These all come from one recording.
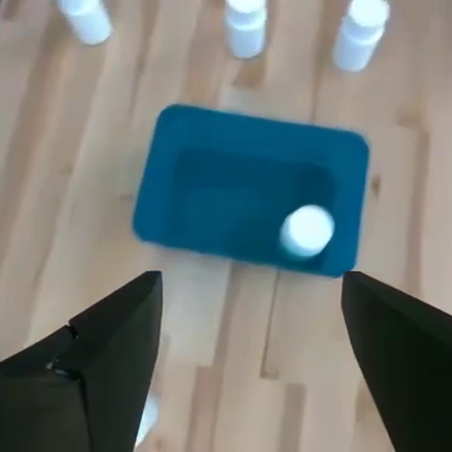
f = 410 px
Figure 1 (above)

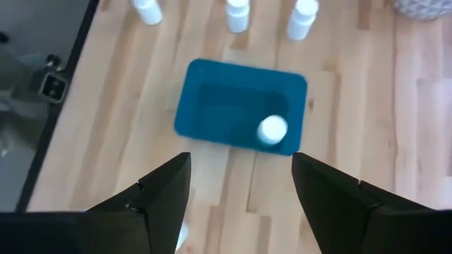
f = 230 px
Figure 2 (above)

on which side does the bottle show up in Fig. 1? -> right
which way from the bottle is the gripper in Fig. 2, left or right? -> left
